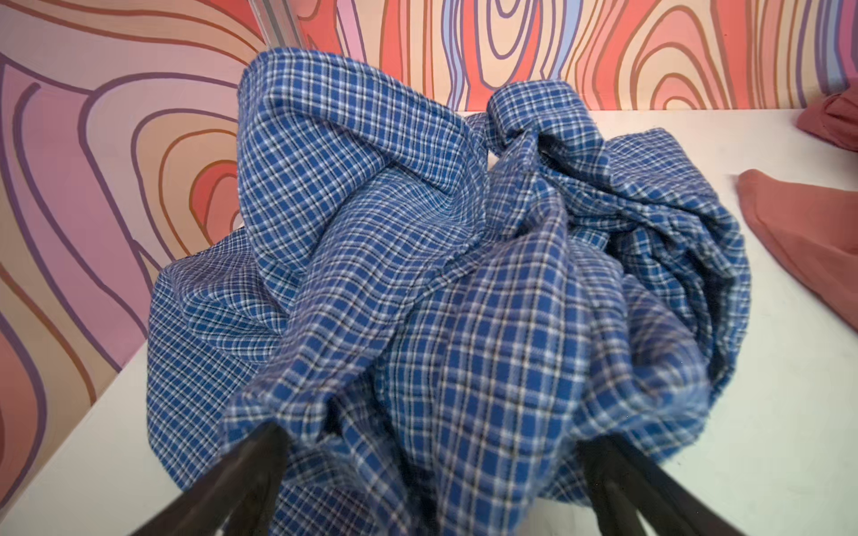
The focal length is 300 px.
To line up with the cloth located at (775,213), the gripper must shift right.
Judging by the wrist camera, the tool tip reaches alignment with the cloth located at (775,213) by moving up.
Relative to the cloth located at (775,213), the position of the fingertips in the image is lower.
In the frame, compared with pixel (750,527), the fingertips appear higher.
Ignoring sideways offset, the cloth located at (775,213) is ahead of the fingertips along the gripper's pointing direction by 146 millimetres.
